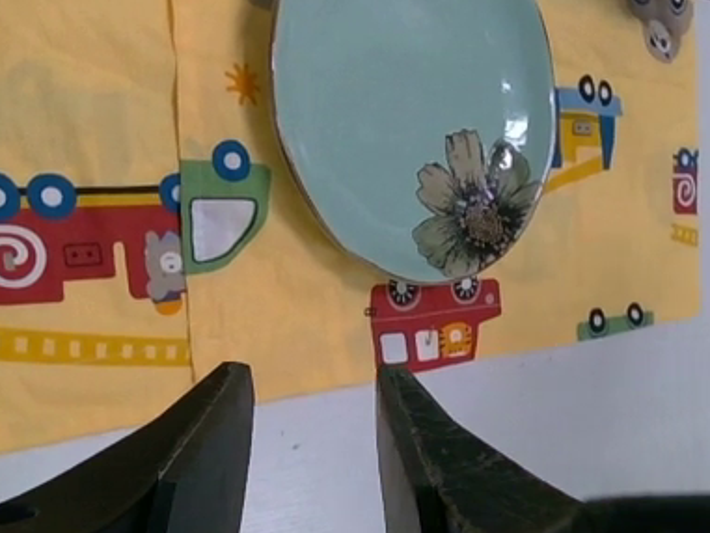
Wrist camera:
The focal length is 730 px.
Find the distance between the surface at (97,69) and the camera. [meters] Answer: About 0.30 m.
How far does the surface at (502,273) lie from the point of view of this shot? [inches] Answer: About 18 in.
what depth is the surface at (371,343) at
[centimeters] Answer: About 38 cm.
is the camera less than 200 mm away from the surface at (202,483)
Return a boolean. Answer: True
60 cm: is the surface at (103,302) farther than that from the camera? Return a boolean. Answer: False
